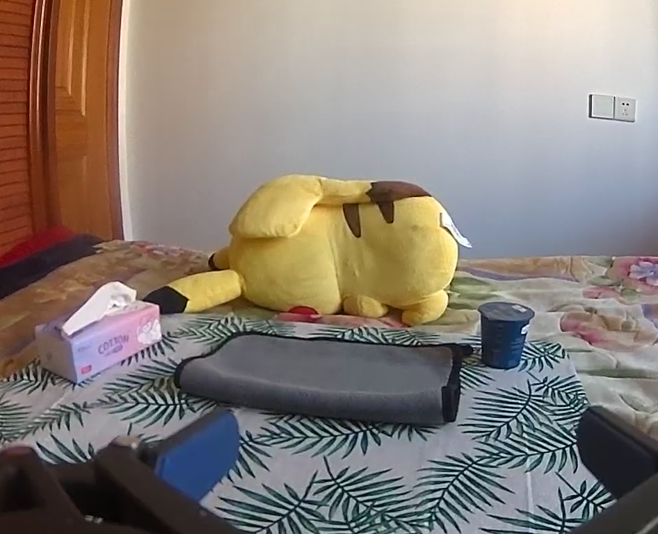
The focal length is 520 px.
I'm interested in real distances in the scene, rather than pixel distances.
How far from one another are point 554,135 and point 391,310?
45.17 inches

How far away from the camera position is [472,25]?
1615 millimetres

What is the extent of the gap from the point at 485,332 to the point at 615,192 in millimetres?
1344

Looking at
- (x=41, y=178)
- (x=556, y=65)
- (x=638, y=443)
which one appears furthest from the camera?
(x=556, y=65)

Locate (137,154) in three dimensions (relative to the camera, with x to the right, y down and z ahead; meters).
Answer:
(-0.841, -0.488, 2.094)

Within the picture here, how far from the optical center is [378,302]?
2.722 feet

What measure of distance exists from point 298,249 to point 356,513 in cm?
52.0

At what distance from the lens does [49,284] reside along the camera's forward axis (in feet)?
2.890

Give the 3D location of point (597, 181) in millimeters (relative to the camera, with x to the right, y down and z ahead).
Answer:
(928, -312, 1616)

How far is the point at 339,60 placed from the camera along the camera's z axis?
5.816 feet

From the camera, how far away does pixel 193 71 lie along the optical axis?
1.933 metres

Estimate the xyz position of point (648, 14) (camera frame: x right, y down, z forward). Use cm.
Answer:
(109.0, -93.2, 141.3)

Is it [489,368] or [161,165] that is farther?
[161,165]

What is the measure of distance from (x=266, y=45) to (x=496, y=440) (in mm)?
1763

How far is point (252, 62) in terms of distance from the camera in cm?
186.0

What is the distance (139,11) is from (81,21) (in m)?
0.305

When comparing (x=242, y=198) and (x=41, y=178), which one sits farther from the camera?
(x=242, y=198)

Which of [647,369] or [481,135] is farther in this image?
[481,135]

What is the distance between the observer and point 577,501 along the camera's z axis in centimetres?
33.9

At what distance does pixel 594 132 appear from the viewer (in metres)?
1.580

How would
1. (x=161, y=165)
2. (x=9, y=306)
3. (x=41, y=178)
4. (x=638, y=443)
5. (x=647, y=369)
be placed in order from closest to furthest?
(x=638, y=443) < (x=647, y=369) < (x=9, y=306) < (x=41, y=178) < (x=161, y=165)

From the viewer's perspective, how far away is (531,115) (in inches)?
64.28

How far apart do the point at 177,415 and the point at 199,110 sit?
1703mm
